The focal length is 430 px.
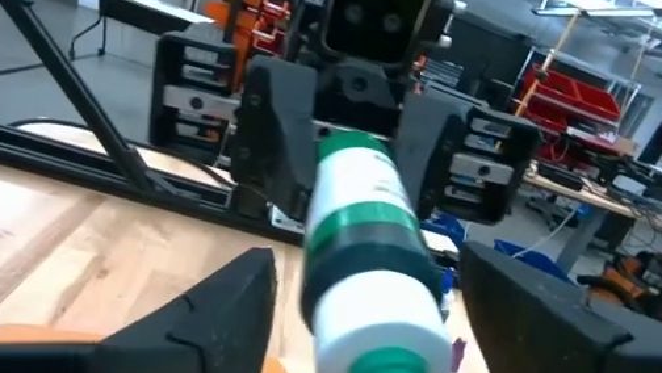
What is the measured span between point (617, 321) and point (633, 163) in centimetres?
398.4

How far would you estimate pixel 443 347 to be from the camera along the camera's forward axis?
0.231 feet

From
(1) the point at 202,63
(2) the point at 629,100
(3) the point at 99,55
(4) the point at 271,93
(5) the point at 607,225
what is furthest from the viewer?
(2) the point at 629,100

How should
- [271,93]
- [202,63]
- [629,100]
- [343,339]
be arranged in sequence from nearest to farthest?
[343,339]
[271,93]
[202,63]
[629,100]

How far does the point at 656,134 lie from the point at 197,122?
4.618 m

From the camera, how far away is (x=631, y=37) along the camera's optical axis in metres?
4.492

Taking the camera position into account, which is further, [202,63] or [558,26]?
[558,26]

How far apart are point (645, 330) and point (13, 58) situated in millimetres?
3926

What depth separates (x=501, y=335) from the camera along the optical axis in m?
0.085

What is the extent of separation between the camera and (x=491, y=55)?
421.1 centimetres

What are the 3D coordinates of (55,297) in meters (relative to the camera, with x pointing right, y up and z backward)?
(-0.238, -0.096, -0.361)

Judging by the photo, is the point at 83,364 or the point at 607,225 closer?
the point at 83,364

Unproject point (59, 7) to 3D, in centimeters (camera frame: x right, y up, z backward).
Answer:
(-259.6, 171.6, -397.6)

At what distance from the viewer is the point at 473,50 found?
418.7 centimetres

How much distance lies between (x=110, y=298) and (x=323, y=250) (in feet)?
1.204

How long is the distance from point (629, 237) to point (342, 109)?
4001mm

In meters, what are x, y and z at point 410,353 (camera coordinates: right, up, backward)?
(0.013, -0.028, -0.070)

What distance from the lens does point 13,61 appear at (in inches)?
118.17

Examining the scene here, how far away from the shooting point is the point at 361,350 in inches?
2.77

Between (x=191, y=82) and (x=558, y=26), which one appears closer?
(x=191, y=82)

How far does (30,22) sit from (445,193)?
491 millimetres

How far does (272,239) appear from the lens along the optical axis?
1.884 feet

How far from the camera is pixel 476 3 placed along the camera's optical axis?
4347 millimetres
